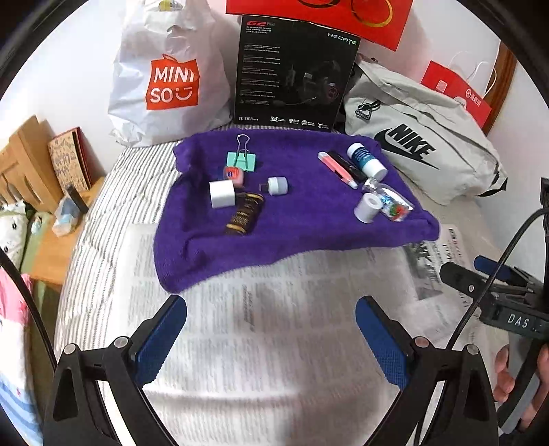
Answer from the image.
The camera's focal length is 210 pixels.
Q: I'm trying to figure out if the surface at column 167, row 386 or the surface at column 437, row 199 is closer to the camera. Which?
A: the surface at column 167, row 386
Q: Depth to the surface at column 357, row 265, please. I need it in m.
A: 0.237 meters
Q: Camera distance of the surface at column 404, row 162 in m?
A: 0.338 meters
Q: Judge whether the surface at column 162, row 92 lies more than 0.46 meters away from the camera.
A: no
